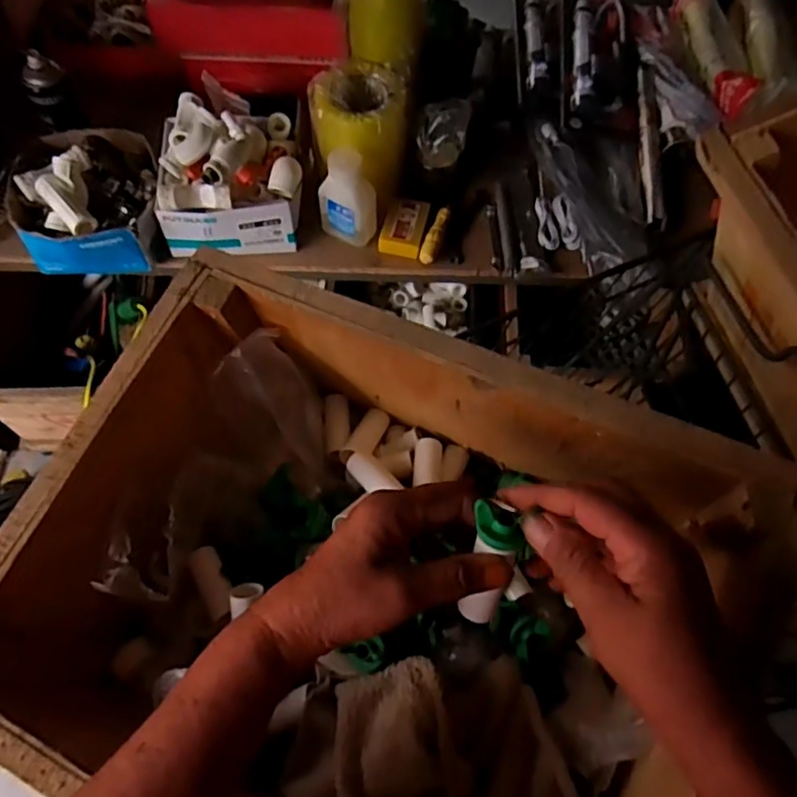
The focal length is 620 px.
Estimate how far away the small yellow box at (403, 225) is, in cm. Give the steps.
Edge pixels: (411, 199), (397, 257)
Actual span ~ 9.5 cm
Apparent span = sqrt((411 - 397)**2 + (257 - 199)**2) = 60 px
Depth = focal length * actual span / apparent span = 620 * 9.5 / 60 = 98.2 cm
